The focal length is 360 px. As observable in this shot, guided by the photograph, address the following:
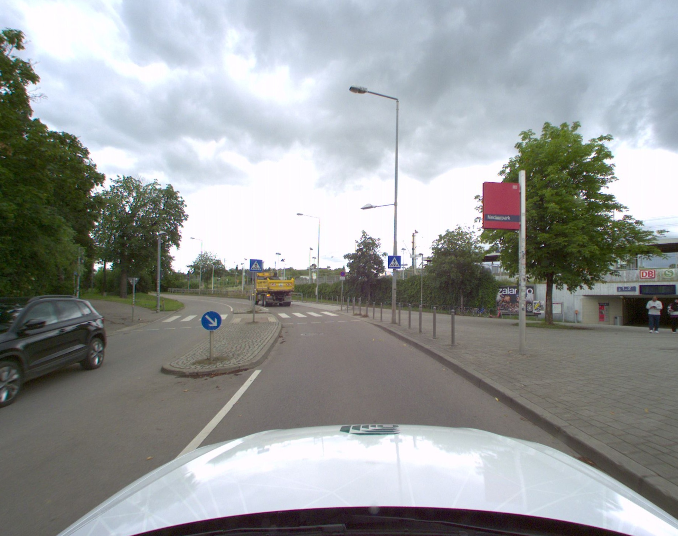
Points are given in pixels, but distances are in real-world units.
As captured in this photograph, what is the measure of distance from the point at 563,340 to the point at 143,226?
42022 mm

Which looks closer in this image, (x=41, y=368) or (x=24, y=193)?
(x=41, y=368)

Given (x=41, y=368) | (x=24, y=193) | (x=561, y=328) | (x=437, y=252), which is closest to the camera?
(x=41, y=368)

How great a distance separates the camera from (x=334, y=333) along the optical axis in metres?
13.1

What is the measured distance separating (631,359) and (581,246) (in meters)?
13.4

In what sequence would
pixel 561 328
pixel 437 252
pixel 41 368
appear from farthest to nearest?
pixel 437 252 > pixel 561 328 > pixel 41 368

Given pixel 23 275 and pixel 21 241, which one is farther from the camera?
pixel 23 275

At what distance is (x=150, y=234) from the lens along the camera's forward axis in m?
41.7

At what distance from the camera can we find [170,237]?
146 feet

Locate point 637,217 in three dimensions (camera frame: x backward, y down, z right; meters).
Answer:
(-16.61, -2.42, 14.59)

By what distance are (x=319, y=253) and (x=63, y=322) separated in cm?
3661

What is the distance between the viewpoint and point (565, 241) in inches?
644

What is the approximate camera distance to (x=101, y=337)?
8.35 m

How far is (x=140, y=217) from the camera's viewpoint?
41.7 metres

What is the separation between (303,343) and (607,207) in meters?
18.8

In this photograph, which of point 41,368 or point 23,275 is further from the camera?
point 23,275

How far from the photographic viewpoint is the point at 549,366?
607 cm

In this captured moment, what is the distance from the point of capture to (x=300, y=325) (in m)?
17.1

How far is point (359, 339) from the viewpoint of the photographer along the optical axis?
11380mm

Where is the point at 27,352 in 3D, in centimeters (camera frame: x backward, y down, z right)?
(-602, 134, -491)

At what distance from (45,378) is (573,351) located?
34.0 ft

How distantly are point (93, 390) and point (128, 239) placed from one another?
41.5 meters

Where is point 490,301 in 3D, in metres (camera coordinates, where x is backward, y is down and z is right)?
(-34.85, 3.33, 15.34)
